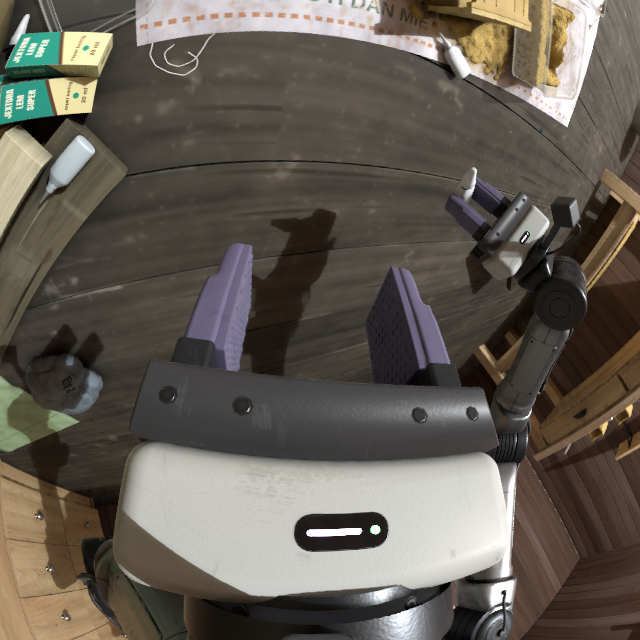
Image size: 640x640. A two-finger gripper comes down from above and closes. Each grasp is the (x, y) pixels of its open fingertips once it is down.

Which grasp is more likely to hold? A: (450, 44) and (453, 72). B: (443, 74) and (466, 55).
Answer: B

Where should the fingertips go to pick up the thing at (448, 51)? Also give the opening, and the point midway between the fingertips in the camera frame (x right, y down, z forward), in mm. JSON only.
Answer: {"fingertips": [[440, 61], [458, 46]], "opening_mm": 50, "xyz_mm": [192, -394, 264]}

